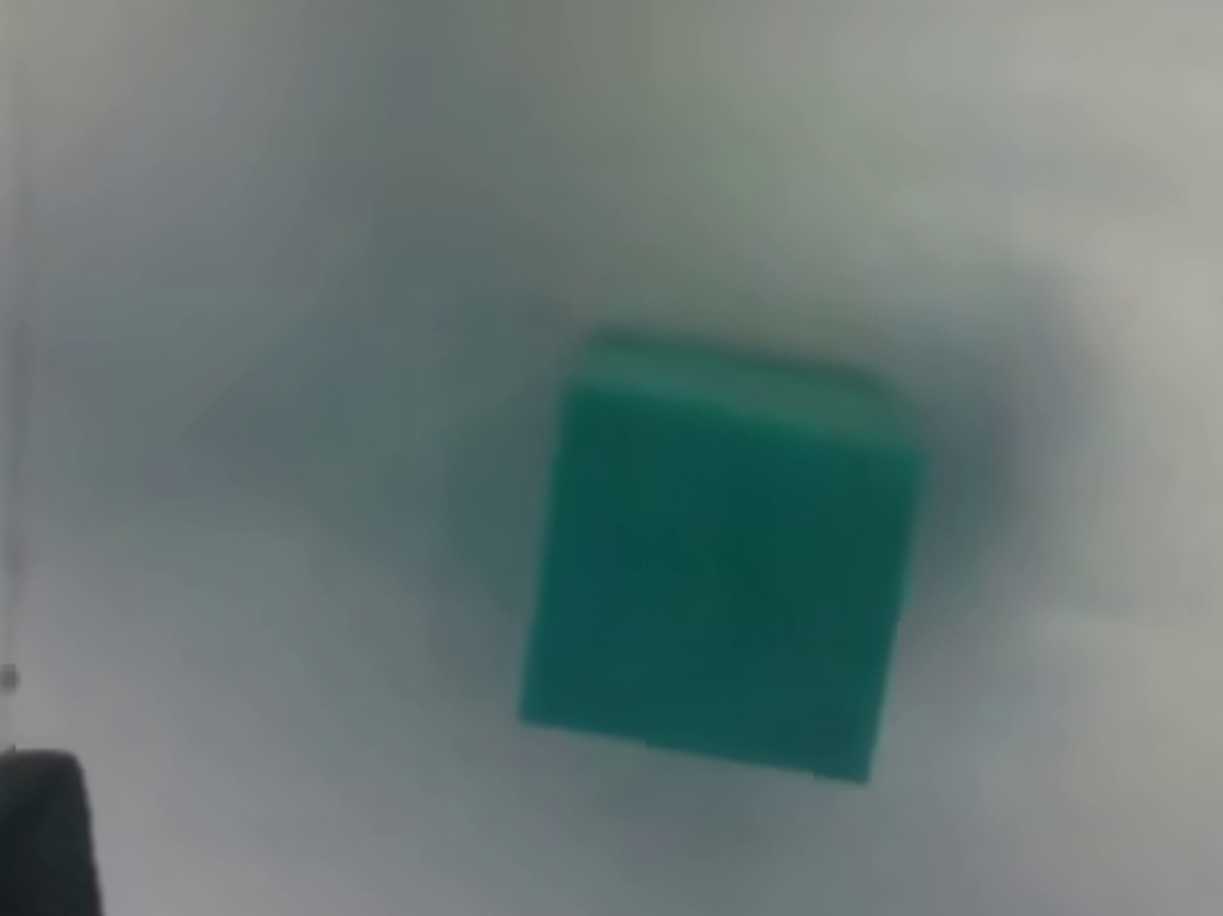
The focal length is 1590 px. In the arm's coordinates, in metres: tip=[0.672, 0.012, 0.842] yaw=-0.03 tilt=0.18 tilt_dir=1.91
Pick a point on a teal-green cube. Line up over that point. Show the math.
Teal-green cube: at (717, 560)
Spot straight below the gripper: (722, 554)
Error right in the image: about -0.001 m
Error up in the image: about -0.001 m
Image right, in the arm's axes = (cos(yaw), sin(yaw)) = (cos(-0.03), sin(-0.03)) = (1.000, -0.030)
Image up, in the arm's axes = (-sin(yaw), cos(yaw)) = (0.030, 1.000)
Move = error right * image right + error up * image up = -0.001 * (1.000, -0.030) + (-0.001) * (0.030, 1.000) = (-0.001, -0.001) m
Target = tip + move = (0.672, 0.012) + (-0.001, -0.001) = (0.671, 0.011) m
Distance to move = sqrt((-0.001)^2 + (-0.001)^2) = 0.001 m
Lined up to begin with (within 0.02 m)? 0.001 < 0.02, so yes
